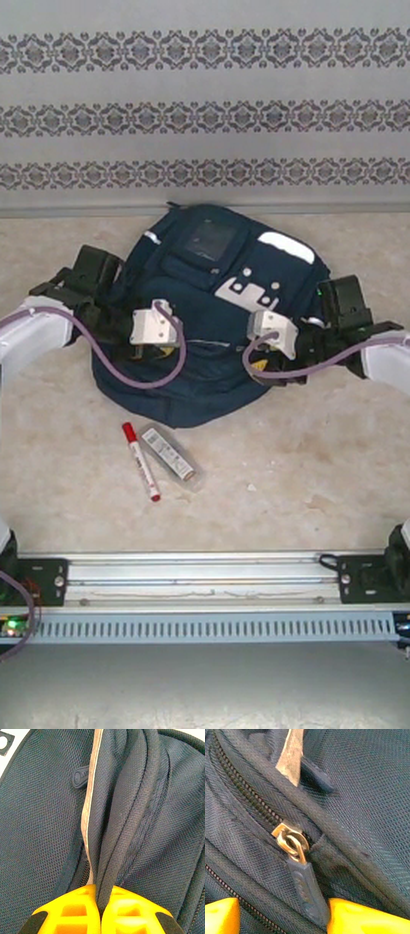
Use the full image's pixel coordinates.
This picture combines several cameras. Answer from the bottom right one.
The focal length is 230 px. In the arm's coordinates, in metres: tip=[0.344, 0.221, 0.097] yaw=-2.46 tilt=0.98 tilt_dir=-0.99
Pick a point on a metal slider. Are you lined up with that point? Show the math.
Metal slider: pixel (291, 840)
Where the gripper would land if lowered vertically: (283, 910)
Gap right in the image ≈ -0.001 m
Gap up in the image ≈ 0.021 m
Image right, in the arm's axes = (cos(yaw), sin(yaw)) = (cos(-2.46), sin(-2.46)) = (-0.777, -0.630)
Image up, in the arm's axes = (-sin(yaw), cos(yaw)) = (0.630, -0.777)
Move = gap right × image right + gap up × image up = -0.001 × (-0.777, -0.630) + 0.021 × (0.630, -0.777) = (0.014, -0.016) m
New position = tip + move = (0.344, 0.221) + (0.014, -0.016) = (0.358, 0.205) m
Distance to move = √(0.014² + (-0.016)²) = 0.021 m
Lined up (within 0.02 m)? 0.021 ≥ 0.02, so no
